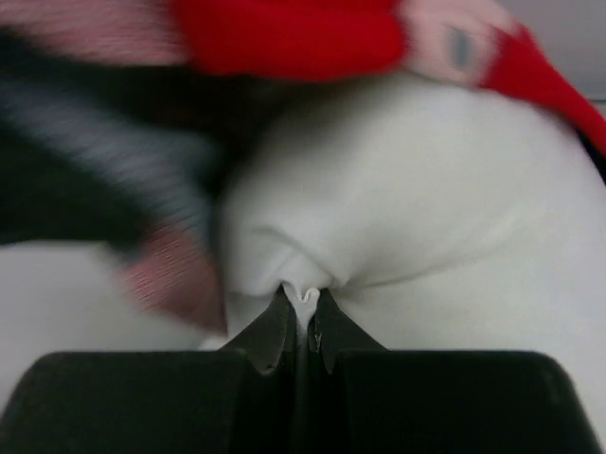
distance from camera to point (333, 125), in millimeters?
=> 145 millimeters.
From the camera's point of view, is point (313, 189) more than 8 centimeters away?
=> Yes.
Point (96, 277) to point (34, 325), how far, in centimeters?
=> I get 9.6 centimeters.
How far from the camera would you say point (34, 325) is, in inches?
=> Approximately 19.6 inches.
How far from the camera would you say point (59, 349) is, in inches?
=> Roughly 20.7 inches from the viewpoint.
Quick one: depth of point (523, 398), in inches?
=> That's 1.2 inches.
